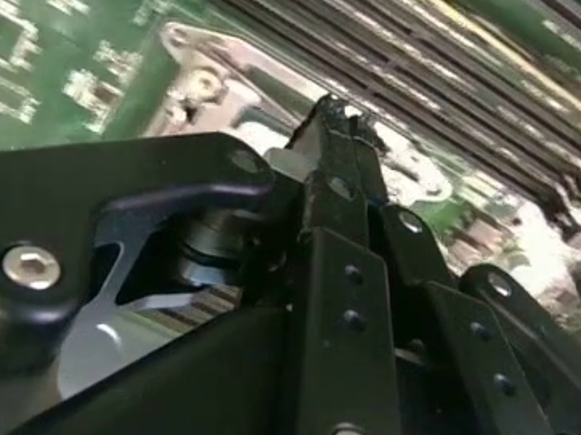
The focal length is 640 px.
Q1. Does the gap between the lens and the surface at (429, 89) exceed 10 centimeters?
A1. Yes.

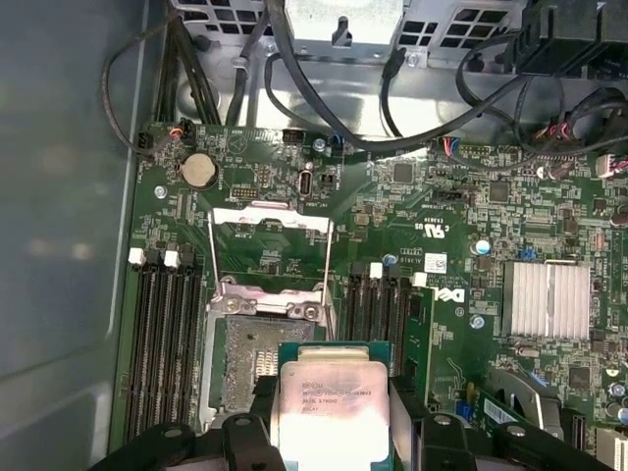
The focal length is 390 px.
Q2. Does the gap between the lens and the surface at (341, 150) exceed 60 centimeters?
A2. No.

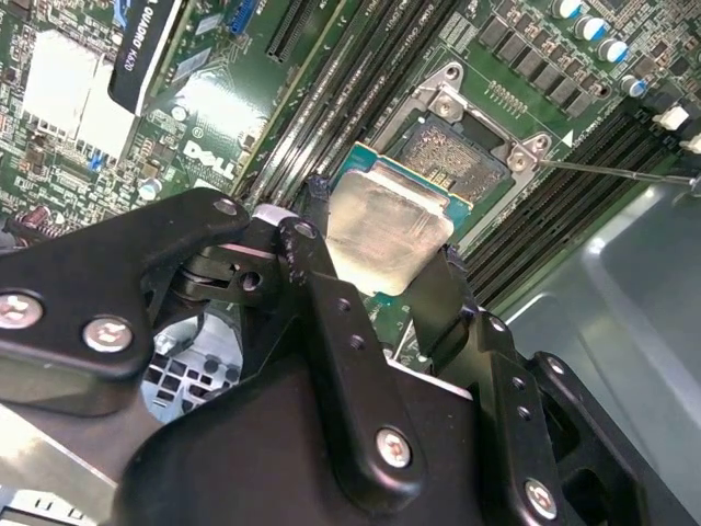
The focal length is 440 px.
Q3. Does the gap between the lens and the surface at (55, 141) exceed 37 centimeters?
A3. No.

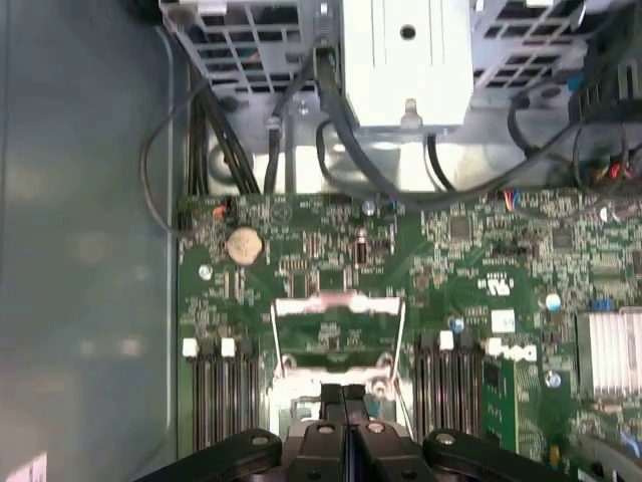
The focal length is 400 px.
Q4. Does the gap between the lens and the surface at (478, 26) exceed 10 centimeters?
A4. Yes.

